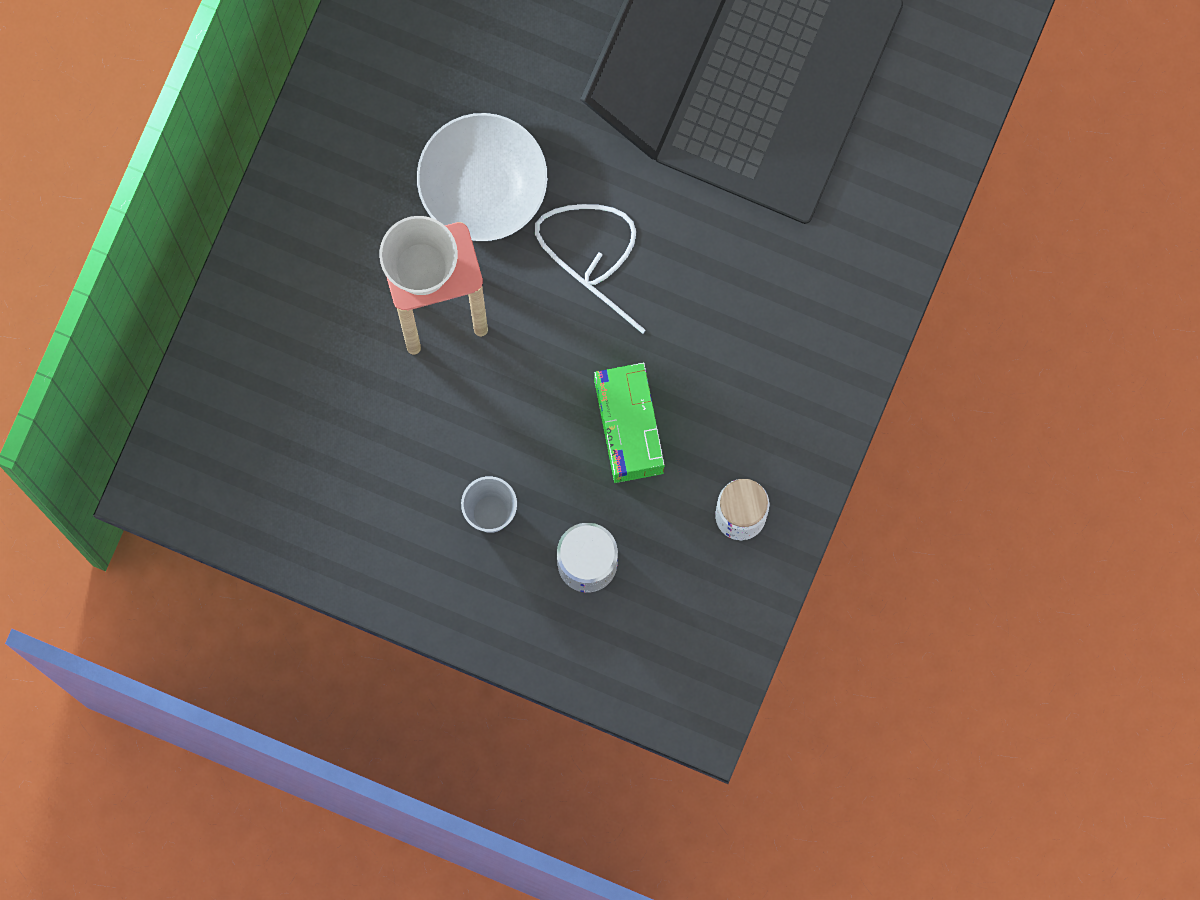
Q1. Find the real distance, not the image one, between the box @ x=629, y=422 and the can @ x=587, y=557.
A1. 0.18 metres

Q2. Let me know the depth of the box @ x=629, y=422.
A2. 5.48 metres

Q3. If you measured straight from the jar @ x=742, y=509 to the cup @ x=489, y=504 with a ruler, what would you get?
A3. 0.33 metres

Q4. In this photo, does the can @ x=587, y=557 lie less than 2.8 metres from the point the shot was taken from?
A4. no

Q5. Estimate depth: pixel x=757, y=198.
A5. 5.59 metres

Q6. distance pixel x=264, y=527 and pixel x=660, y=118
A6. 0.71 metres

